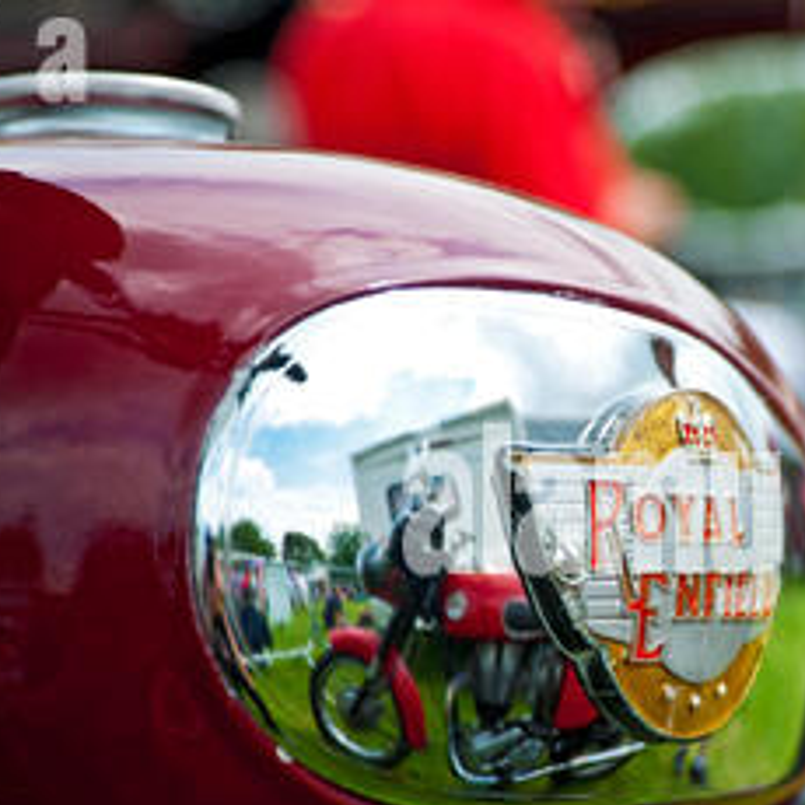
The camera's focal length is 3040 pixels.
| the spot at pixel x=470, y=33/the chrome emblem badge at x=652, y=558 farther from lens | spot at pixel x=470, y=33 |
| the spot at pixel x=796, y=740 depth from viewpoint (centimeters) | 101.6 |
| the spot at pixel x=796, y=740–the chrome emblem badge at x=652, y=558 distance (centimeters) | 13.4 |
